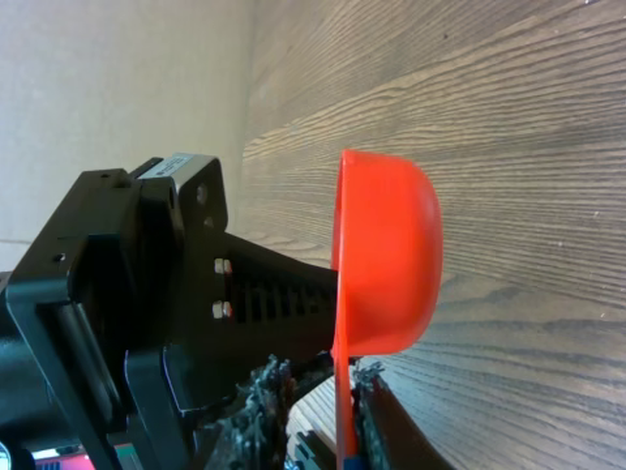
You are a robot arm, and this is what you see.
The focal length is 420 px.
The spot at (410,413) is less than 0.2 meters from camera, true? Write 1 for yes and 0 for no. 0
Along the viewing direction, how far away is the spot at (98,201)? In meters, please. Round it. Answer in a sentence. Along the camera's viewing axis, the spot at (98,201) is 0.12 meters out.
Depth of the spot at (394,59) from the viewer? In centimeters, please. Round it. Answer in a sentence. The range from the camera to the spot at (394,59) is 38 centimeters.
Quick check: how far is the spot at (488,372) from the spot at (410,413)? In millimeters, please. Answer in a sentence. The direct distance between the spot at (488,372) and the spot at (410,413) works out to 89 millimeters.
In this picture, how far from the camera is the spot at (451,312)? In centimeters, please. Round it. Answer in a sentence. The distance from the camera to the spot at (451,312) is 30 centimeters.
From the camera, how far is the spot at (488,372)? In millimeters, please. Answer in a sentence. The camera is separated from the spot at (488,372) by 262 millimeters.
